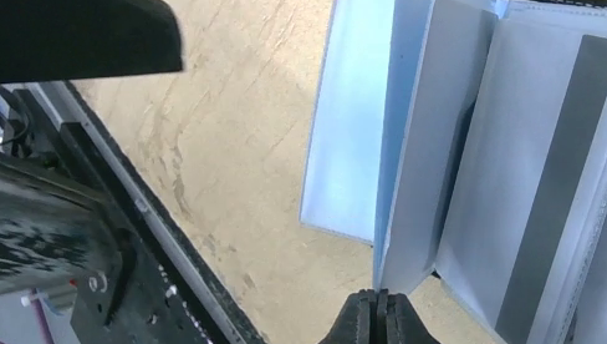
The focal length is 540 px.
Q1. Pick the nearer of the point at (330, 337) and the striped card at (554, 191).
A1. the point at (330, 337)

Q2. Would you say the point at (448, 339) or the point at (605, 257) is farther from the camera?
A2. the point at (448, 339)

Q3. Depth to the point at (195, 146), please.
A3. 30.7 centimeters

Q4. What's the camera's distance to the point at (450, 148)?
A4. 15.7 centimeters

